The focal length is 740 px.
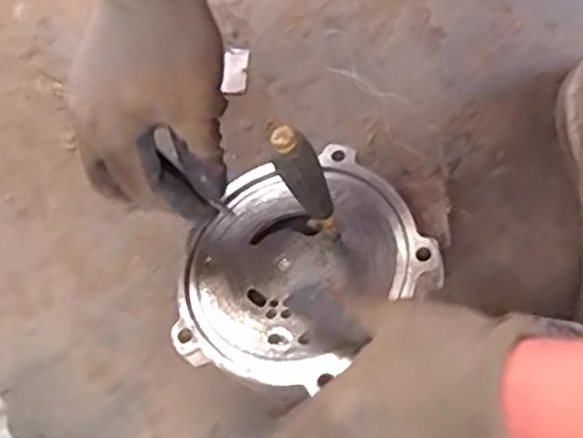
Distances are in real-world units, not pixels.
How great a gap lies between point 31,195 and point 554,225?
404mm

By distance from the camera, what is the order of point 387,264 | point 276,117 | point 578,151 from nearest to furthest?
point 387,264 < point 578,151 < point 276,117

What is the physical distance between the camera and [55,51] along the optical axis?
2.043 feet

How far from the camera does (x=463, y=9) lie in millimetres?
621

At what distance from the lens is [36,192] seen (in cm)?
57.9

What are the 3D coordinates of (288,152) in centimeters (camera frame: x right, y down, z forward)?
(-0.2, -3.4, 38.1)

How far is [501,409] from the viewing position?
0.34 m

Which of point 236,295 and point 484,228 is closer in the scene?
point 236,295

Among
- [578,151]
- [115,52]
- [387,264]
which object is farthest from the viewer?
[578,151]

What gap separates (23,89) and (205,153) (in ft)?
0.80

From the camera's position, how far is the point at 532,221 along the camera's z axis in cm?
56.1

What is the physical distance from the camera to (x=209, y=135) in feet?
1.43

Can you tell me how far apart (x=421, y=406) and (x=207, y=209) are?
18.2cm

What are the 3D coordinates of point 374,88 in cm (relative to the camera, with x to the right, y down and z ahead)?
(6.8, -10.6, 60.3)

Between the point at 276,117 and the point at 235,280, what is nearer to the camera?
the point at 235,280

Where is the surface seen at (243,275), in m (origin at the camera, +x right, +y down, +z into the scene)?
(-0.032, 0.038, 0.493)

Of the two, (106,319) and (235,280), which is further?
(106,319)

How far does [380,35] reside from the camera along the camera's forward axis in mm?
617

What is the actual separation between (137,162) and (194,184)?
0.129 feet

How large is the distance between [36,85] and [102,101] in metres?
0.23

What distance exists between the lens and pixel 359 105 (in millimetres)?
597

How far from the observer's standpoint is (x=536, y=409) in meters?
0.33

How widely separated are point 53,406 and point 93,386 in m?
0.03
